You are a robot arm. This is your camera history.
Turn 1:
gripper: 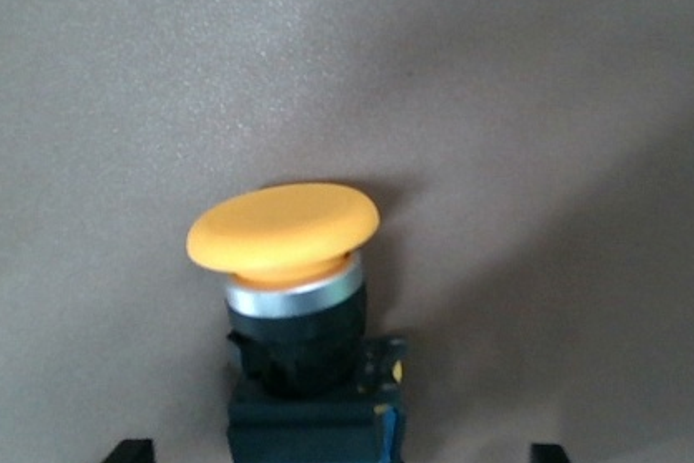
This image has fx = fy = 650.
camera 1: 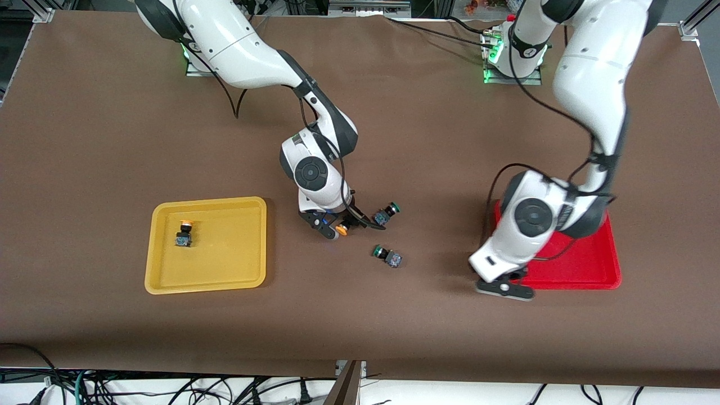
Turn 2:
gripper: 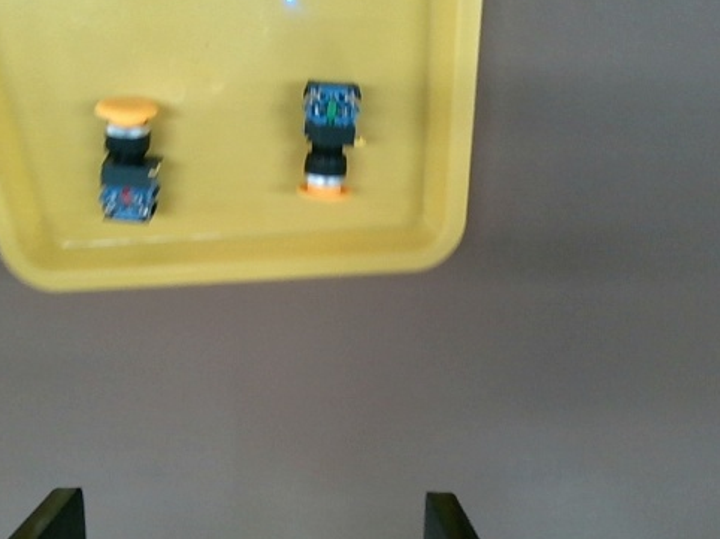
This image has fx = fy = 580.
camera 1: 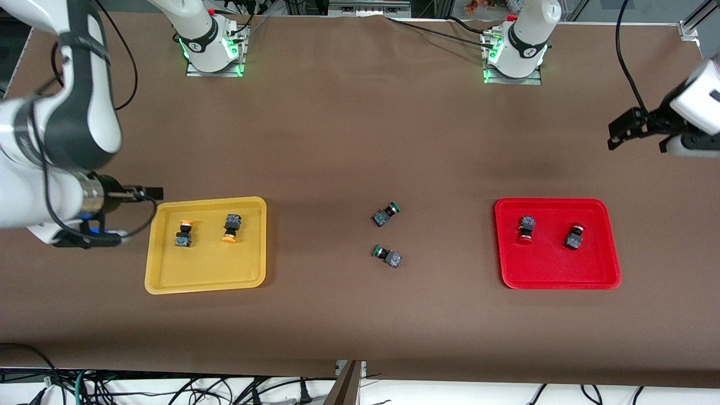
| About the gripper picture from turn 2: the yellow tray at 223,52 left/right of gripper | left |
